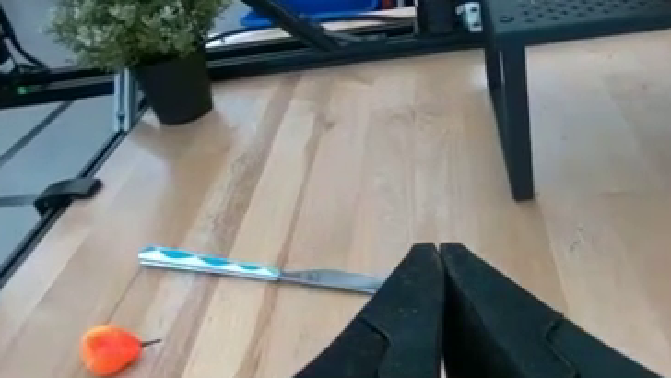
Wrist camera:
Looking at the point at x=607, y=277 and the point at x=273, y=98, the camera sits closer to the point at x=607, y=277.
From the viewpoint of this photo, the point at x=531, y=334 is 69 mm away.
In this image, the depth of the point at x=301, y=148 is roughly 579 mm.
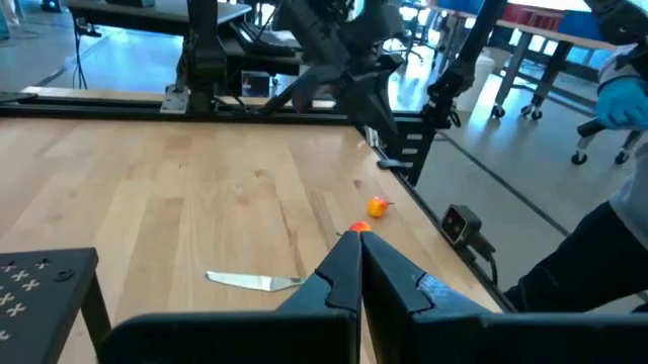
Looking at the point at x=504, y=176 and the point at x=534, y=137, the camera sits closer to the point at x=504, y=176.
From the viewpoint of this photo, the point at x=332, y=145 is 714 mm away.
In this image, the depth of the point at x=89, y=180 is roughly 491 mm.
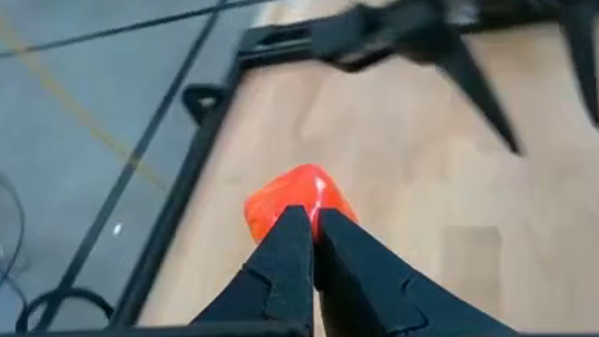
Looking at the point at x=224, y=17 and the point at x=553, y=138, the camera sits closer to the point at x=553, y=138.
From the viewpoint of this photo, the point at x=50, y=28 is 3804 mm away.
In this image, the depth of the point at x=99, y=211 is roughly 2091 mm.
